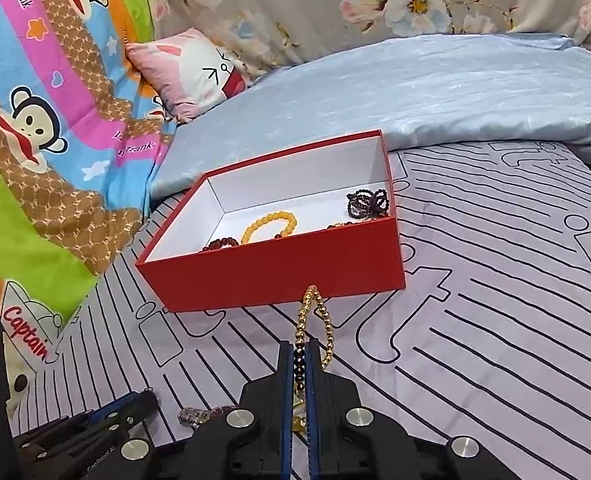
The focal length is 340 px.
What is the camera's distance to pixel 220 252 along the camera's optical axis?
0.828 feet

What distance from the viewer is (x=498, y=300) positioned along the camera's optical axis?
8.14 inches

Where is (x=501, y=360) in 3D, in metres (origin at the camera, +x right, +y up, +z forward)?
(0.129, -0.072, 0.172)

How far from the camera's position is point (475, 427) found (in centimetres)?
14.7

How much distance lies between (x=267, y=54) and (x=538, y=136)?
3.399 feet

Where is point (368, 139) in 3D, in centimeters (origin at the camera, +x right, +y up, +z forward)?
(8.0, 11.4, 36.2)

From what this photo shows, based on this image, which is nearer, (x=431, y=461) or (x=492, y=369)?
(x=431, y=461)

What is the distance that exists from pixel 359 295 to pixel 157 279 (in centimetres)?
17.7

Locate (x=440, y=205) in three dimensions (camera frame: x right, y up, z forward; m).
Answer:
(0.144, 0.036, 0.314)

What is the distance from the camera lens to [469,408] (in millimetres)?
158

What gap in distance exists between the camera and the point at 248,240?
37.5 centimetres

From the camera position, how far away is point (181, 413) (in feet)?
0.706

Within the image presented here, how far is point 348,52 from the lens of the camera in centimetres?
102.8

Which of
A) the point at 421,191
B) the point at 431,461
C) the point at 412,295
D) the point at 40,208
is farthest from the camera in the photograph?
the point at 40,208

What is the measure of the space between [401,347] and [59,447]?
223 mm

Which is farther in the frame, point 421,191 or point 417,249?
point 421,191

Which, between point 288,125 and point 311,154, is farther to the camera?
point 288,125

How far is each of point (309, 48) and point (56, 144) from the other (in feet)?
2.969

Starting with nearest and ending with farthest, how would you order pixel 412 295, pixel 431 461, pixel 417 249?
pixel 431 461 → pixel 412 295 → pixel 417 249

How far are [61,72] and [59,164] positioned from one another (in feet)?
0.862

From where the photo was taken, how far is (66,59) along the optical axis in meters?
0.590

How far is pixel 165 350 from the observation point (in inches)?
10.90

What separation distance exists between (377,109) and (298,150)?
0.700 feet
